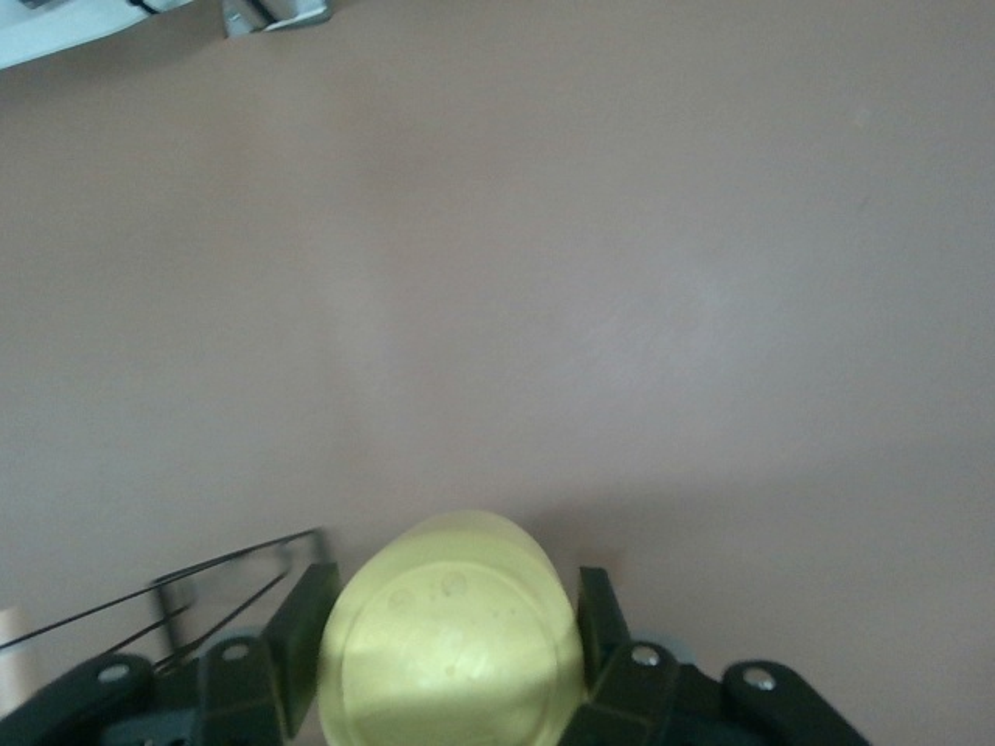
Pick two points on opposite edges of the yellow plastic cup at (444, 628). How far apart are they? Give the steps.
True span ≈ 5.4 cm
Edges: (325, 628), (576, 628)
Apparent span = 576 − 325 = 251 px
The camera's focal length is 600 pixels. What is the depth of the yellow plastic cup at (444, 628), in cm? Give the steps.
Distance = focal length × true span / apparent span = 600 × 5.4 / 251 = 12.9 cm
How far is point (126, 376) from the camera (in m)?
0.45
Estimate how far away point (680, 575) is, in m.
0.37
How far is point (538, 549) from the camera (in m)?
0.16
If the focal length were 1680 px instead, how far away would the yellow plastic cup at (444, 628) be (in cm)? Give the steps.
Distance = focal length × true span / apparent span = 1680 × 5.4 / 251 = 36.1 cm
